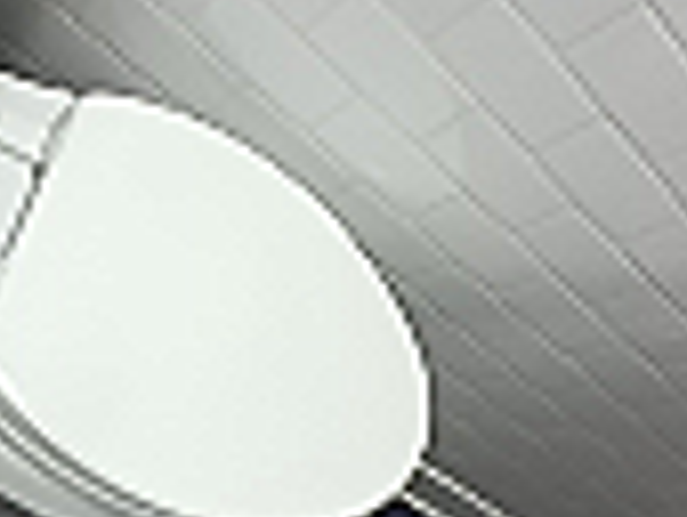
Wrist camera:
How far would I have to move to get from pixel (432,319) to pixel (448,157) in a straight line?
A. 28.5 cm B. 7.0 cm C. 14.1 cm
A
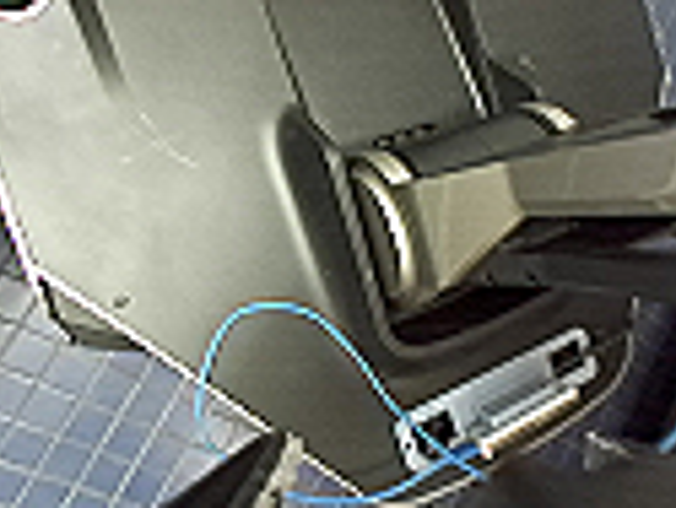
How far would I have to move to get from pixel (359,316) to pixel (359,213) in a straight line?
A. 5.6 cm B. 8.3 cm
B
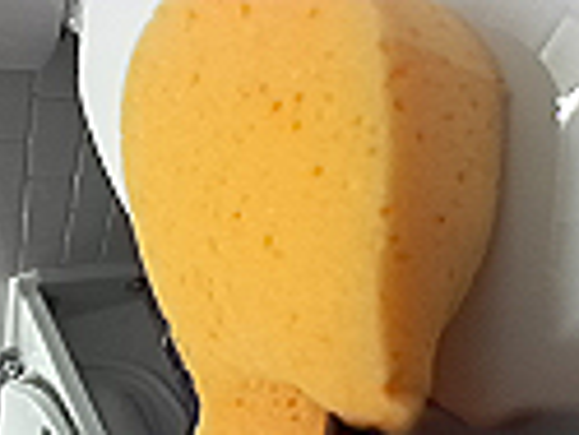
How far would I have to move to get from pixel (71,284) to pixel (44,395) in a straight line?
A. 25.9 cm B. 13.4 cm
A
